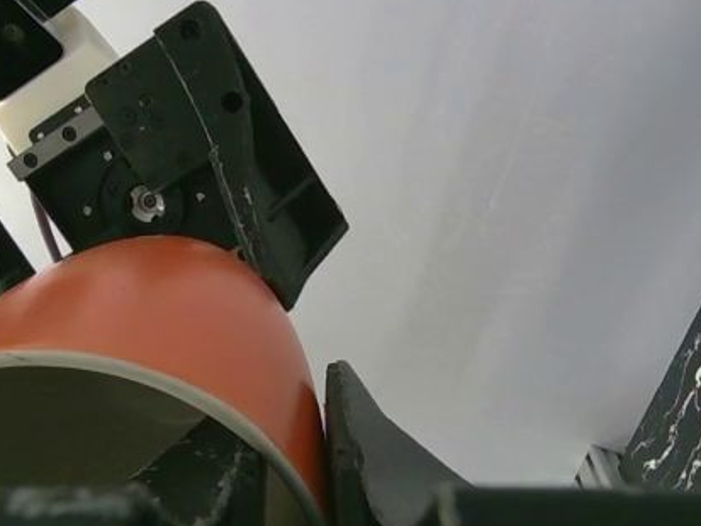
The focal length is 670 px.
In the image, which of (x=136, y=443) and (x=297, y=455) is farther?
(x=136, y=443)

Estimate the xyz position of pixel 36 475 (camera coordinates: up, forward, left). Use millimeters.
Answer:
(-43, 129, 64)

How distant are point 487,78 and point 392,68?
0.315 feet

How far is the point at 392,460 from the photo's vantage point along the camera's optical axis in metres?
0.086

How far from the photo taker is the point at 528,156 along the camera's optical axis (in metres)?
0.700

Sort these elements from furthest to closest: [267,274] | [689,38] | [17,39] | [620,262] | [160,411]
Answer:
1. [620,262]
2. [689,38]
3. [17,39]
4. [267,274]
5. [160,411]

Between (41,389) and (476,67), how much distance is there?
0.625m

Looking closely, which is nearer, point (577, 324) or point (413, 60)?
point (413, 60)

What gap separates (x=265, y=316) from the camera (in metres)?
0.131

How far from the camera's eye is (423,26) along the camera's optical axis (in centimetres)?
67.6

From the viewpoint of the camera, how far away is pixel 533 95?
0.683 m

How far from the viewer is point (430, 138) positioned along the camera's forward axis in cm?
70.6

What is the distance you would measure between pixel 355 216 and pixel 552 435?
34.6cm

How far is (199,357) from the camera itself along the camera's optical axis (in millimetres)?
95

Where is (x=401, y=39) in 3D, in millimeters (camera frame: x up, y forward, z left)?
(225, 681, -51)

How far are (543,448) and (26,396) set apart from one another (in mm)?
754

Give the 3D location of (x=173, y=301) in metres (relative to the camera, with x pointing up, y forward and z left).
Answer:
(-0.006, 0.109, 0.029)

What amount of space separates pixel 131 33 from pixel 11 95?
19.25 inches

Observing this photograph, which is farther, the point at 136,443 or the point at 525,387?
the point at 525,387

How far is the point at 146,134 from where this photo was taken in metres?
0.255

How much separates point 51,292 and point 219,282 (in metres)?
0.034

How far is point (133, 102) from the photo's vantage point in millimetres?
252

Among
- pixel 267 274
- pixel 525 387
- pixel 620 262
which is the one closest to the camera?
pixel 267 274
